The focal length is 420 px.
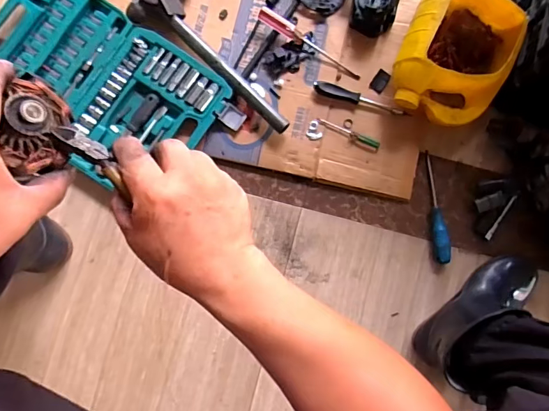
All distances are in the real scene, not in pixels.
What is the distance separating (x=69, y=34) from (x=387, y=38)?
53.8 centimetres

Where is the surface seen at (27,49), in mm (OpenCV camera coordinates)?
(-403, -259, 731)

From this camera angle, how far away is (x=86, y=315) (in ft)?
2.354

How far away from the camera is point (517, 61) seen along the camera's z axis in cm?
64.2

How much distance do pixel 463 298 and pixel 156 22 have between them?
68.1cm

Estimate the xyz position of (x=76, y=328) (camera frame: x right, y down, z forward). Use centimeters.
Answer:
(-31.7, 20.0, 71.3)

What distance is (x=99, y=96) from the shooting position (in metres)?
0.707

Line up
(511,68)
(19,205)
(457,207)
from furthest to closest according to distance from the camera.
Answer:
(457,207) → (511,68) → (19,205)

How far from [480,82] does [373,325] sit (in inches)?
17.18

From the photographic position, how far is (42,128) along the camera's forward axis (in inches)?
11.53

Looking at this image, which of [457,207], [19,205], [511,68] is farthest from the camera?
[457,207]

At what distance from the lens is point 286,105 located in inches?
28.09

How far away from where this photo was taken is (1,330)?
70.6 centimetres

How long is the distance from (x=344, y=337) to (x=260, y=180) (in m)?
0.445

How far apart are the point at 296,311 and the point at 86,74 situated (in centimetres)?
59.7

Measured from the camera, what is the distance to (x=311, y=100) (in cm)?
70.9

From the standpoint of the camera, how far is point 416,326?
69.5 centimetres

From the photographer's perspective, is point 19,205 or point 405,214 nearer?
point 19,205

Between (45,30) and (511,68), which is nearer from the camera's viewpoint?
(511,68)

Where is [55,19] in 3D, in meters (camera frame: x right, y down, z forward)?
(-0.361, -0.312, 0.733)

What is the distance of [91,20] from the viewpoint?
0.724m

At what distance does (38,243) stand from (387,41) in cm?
64.0

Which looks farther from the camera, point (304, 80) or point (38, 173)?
point (304, 80)
